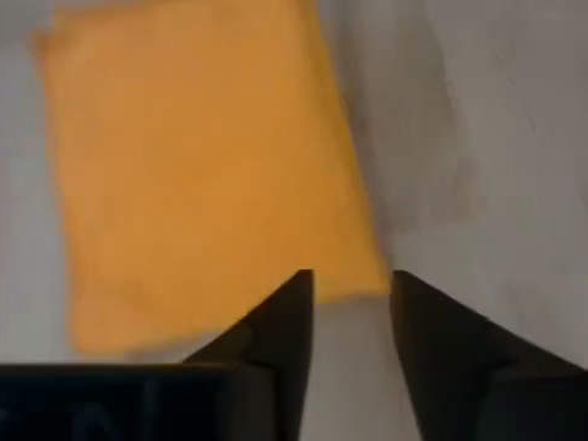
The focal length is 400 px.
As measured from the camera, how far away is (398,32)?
0.210m

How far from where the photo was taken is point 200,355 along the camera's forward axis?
6.3 cm

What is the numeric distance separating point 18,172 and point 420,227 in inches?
8.78

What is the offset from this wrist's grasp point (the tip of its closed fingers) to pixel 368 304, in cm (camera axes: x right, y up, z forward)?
(1.7, -2.0, 7.7)

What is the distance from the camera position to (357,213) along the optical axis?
7.54 inches

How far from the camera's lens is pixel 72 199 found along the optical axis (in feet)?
0.728

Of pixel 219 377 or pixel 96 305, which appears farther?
pixel 96 305

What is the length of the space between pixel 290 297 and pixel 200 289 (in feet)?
0.409

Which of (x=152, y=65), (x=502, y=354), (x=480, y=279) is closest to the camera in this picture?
(x=502, y=354)

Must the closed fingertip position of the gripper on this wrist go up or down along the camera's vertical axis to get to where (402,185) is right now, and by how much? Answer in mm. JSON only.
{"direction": "up", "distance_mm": 37}

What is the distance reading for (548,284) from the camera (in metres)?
0.173

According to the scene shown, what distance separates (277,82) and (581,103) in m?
0.154

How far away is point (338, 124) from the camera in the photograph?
202mm

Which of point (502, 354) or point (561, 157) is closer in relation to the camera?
point (502, 354)

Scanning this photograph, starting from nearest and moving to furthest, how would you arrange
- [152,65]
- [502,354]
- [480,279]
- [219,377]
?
[219,377] < [502,354] < [480,279] < [152,65]

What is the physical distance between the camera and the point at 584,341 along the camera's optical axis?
166 mm

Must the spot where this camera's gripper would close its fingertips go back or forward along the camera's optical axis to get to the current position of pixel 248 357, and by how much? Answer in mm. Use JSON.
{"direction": "back", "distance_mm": 47}

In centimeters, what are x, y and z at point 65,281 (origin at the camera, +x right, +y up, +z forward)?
(-11.9, -3.2, 21.5)

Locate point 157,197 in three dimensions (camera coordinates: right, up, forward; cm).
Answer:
(-7.2, 1.2, 21.5)

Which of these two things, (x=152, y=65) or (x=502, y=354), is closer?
(x=502, y=354)

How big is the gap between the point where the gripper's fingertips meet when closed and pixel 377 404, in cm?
9.5

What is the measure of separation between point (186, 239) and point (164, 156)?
0.047 metres

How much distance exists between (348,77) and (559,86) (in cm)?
10.7

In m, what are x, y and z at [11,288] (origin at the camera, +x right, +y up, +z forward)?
(-0.150, -0.036, 0.221)

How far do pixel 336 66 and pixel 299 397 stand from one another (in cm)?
17.9

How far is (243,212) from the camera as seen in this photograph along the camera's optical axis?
0.204 meters

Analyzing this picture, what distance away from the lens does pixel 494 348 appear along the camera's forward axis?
6.1 cm
